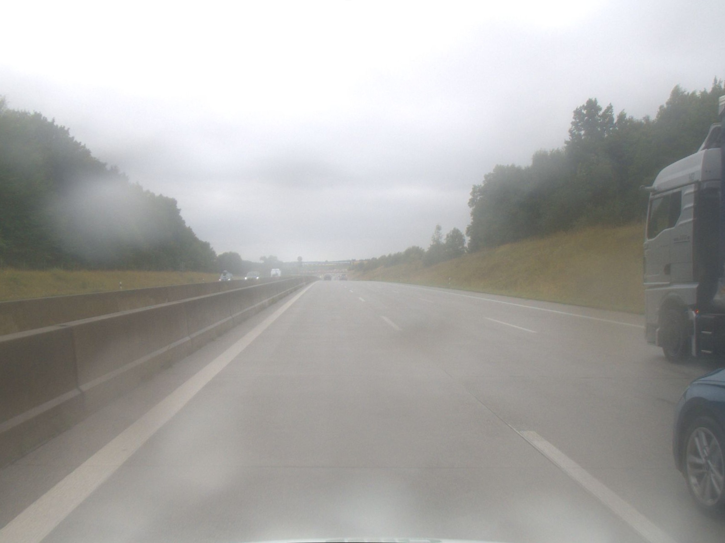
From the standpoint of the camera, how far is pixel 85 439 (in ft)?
21.0

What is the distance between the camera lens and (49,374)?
6.77 m

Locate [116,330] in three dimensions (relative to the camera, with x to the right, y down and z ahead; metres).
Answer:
(-2.95, 0.67, 8.71)

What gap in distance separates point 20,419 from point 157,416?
5.47 feet

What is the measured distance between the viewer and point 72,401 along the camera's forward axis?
7001mm

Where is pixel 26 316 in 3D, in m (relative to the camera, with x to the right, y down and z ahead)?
(-6.17, 0.80, 13.28)

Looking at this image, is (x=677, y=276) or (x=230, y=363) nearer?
(x=230, y=363)

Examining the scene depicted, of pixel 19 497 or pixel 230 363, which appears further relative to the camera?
pixel 230 363

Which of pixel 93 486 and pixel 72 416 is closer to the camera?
pixel 93 486

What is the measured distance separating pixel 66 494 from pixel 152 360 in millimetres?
5051

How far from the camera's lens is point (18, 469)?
556 cm

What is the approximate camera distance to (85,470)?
546cm

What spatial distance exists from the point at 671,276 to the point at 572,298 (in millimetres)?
25130

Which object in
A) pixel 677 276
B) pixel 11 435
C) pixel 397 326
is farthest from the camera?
pixel 397 326

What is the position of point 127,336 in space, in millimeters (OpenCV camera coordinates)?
(-3127, 828, 9676)

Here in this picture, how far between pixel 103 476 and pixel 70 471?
0.28 m

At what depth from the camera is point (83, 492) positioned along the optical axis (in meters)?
5.09

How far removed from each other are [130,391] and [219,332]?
7683mm

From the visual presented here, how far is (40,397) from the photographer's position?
6.44m

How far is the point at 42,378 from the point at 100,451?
1.18 meters

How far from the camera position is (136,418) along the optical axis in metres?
7.25

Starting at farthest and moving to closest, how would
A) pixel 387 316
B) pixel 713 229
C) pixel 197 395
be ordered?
pixel 387 316
pixel 713 229
pixel 197 395

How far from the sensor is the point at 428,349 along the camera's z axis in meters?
14.7
